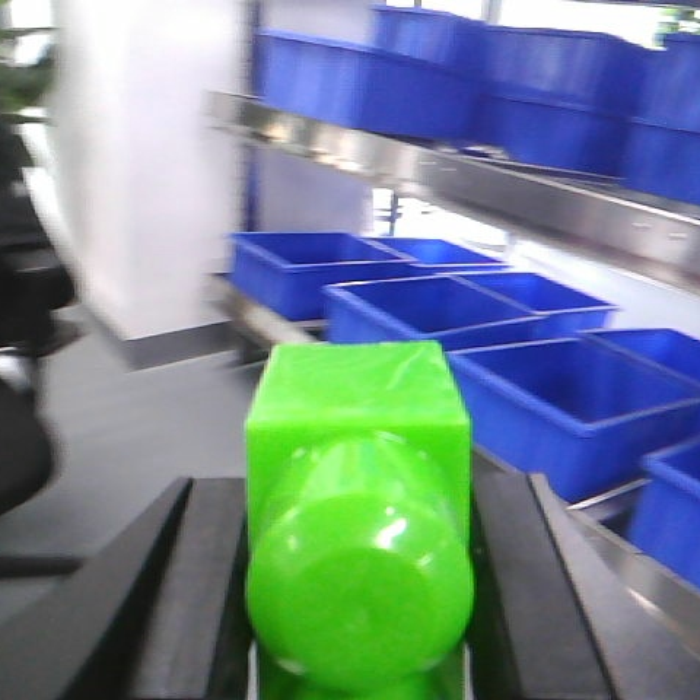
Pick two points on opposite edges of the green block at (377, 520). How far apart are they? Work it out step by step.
Physical span ≈ 2.9 cm
Edges: (247, 522), (471, 520)
Span in pixels = √((471 − 247)² + (522 − 520)²) = 224 px
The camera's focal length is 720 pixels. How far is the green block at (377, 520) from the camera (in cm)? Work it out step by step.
Depth = focal length × physical span / span in pixels = 720 × 2.9 / 224 = 9.3 cm
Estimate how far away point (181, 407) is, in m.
2.109
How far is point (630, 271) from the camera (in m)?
1.061
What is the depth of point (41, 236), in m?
1.379
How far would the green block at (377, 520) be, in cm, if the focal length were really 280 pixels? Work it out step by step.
Depth = focal length × physical span / span in pixels = 280 × 2.9 / 224 = 3.6 cm
